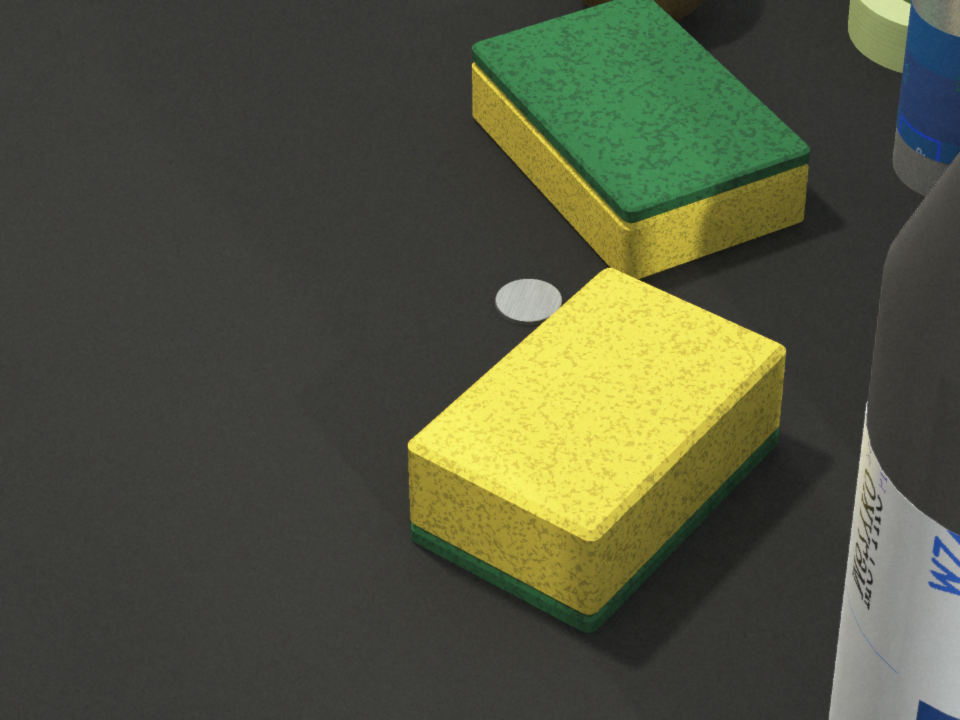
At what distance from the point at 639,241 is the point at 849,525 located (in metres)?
0.120

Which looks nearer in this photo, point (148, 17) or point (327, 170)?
point (327, 170)

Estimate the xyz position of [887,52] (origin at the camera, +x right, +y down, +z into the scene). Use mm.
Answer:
(139, -105, 875)

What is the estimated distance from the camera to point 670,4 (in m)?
0.872

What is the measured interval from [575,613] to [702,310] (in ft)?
0.327

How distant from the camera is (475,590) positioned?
69.4 cm

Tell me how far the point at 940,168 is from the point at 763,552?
172 millimetres

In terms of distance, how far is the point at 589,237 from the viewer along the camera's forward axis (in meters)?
0.802

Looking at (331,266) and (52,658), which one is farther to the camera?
(331,266)

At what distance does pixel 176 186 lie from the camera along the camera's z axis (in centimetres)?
83.2

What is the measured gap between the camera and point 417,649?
2.225ft

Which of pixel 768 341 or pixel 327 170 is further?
pixel 327 170

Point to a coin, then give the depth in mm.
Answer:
[528,301], 783 mm

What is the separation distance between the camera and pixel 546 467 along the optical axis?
0.676 meters

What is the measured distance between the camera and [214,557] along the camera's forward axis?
2.311 ft

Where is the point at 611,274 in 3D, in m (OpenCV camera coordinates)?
(0.038, -0.024, 0.737)

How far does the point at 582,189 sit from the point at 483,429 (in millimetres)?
133

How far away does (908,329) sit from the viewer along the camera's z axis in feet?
1.590
